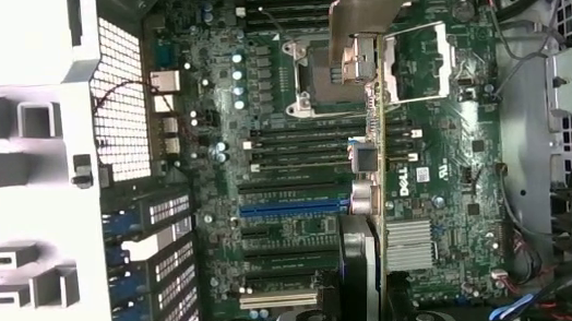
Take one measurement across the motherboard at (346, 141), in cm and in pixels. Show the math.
Actual size ≈ 30.2 cm
Edges: (161, 156), (498, 130)
Apparent size = √((498 - 161)² + (156 - 130)²) = 338 px
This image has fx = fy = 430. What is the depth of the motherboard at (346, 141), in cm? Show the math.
Distance = focal length · actual size / apparent size = 430 · 30.2 / 338 = 38.4 cm
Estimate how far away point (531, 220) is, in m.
0.41
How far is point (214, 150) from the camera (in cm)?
38.6
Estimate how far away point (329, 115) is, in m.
0.39
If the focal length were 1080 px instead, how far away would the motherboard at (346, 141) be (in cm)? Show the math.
Distance = focal length · actual size / apparent size = 1080 · 30.2 / 338 = 96.5 cm
